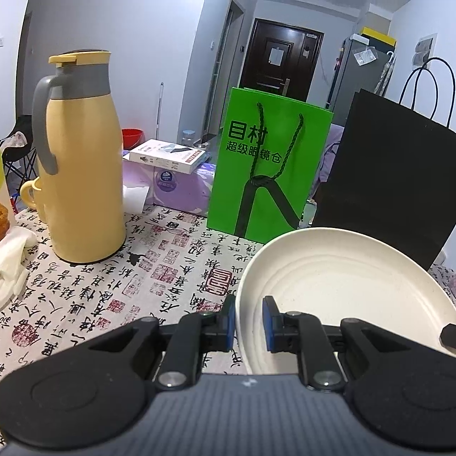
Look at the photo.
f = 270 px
What's the depth of the yellow jug near (81, 170) in this frame?

29.7 centimetres

Tell me if the green bag near (270, 166) would slide into a 40 centimetres opening without touching the sides. Reply YES or NO.

YES

Now find how far the large cream plate near (344, 287) is from the black bag near (394, 178).

29.7 centimetres

How far is the printed tablecloth near (110, 302) from me, looking through this camera?

33.5 centimetres

